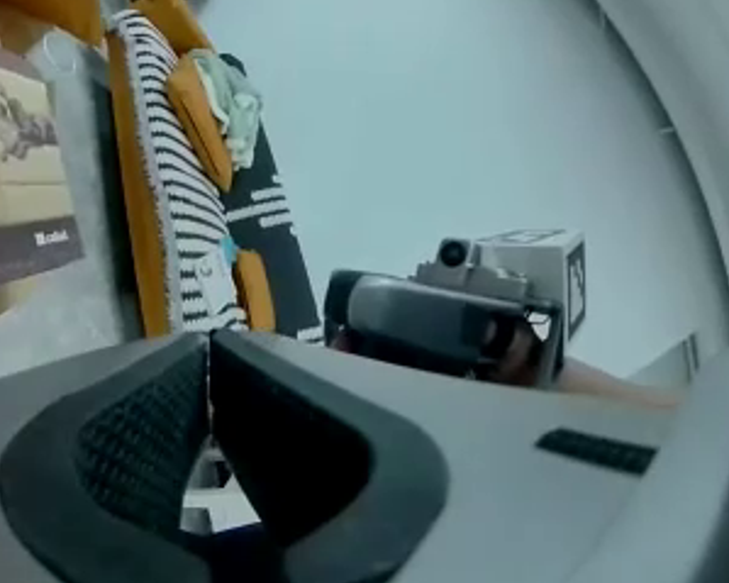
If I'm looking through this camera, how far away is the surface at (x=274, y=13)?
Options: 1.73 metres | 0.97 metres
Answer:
1.73 metres
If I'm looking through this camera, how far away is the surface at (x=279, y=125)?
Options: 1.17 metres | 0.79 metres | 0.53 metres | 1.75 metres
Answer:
1.75 metres
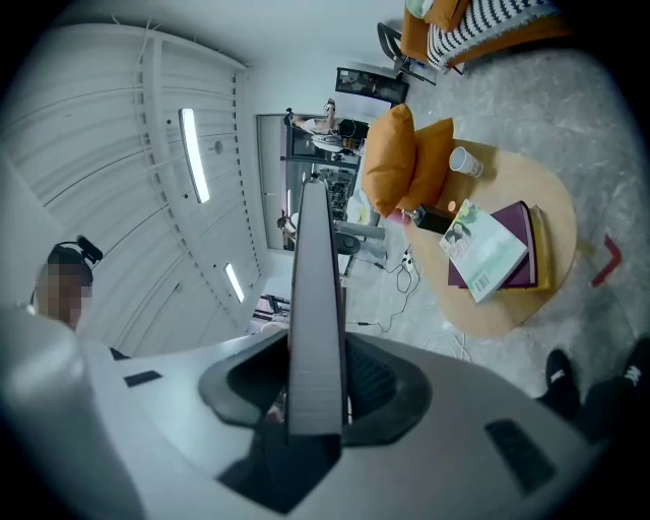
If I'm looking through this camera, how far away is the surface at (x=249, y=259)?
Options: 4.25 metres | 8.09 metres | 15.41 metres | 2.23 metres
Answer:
4.25 metres
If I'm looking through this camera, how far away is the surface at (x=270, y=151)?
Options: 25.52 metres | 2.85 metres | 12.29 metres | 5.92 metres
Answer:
2.85 metres
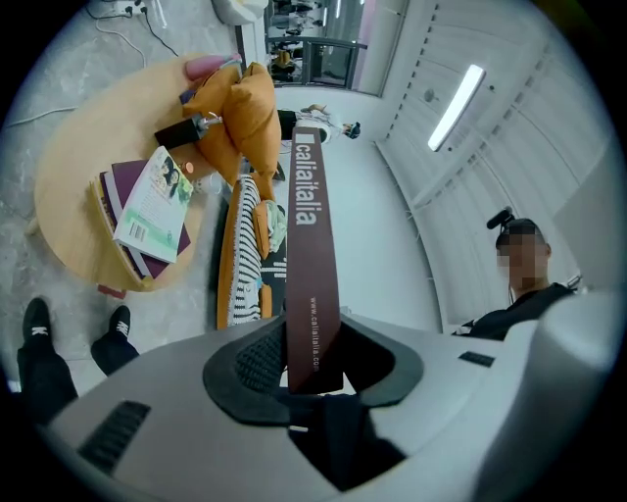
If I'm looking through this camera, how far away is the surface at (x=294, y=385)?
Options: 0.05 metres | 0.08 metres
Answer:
0.08 metres
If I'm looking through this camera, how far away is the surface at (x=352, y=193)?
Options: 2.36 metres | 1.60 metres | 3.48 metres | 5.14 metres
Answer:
2.36 metres
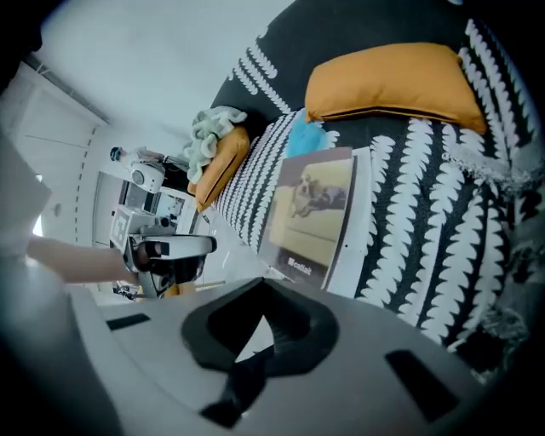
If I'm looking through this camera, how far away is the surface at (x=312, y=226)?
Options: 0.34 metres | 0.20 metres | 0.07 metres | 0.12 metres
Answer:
0.20 metres
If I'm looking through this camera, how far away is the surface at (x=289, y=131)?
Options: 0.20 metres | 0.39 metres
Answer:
0.39 metres
